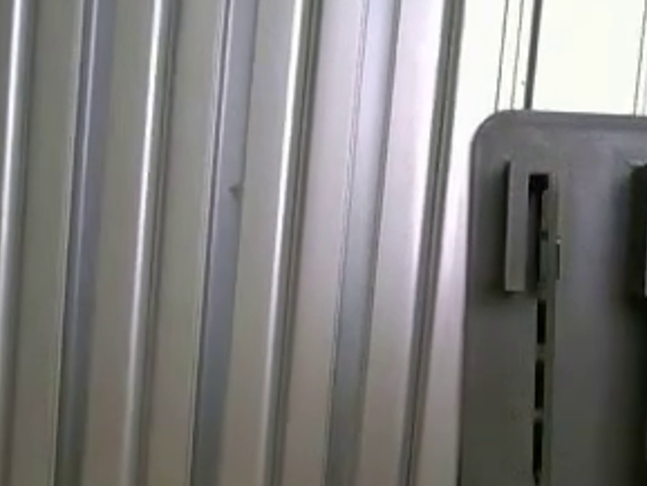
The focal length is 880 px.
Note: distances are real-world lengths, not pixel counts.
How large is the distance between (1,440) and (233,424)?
0.226 feet

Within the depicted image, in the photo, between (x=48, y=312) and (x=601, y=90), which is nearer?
(x=601, y=90)

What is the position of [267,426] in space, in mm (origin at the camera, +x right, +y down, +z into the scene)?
(-16, 54, 259)

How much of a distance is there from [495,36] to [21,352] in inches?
6.49

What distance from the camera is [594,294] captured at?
23.9cm

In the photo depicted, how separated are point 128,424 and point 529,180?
13.5cm

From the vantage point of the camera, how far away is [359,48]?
26.0 cm

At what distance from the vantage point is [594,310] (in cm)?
23.9

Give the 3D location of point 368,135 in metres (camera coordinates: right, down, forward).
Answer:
(0.014, -0.031, 0.260)

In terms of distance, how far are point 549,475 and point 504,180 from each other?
0.084 meters

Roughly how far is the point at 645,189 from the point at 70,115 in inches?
6.45

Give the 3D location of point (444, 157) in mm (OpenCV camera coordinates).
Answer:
(35, -24, 254)

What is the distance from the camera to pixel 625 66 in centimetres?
24.7

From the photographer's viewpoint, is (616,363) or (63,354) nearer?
(616,363)

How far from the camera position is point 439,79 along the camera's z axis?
0.841 feet

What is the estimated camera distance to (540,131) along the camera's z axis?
0.801 ft

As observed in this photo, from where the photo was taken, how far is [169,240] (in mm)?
265

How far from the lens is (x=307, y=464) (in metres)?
0.257

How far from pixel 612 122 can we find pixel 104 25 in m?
0.148

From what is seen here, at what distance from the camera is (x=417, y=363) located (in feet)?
0.832

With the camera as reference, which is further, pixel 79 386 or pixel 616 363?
pixel 79 386
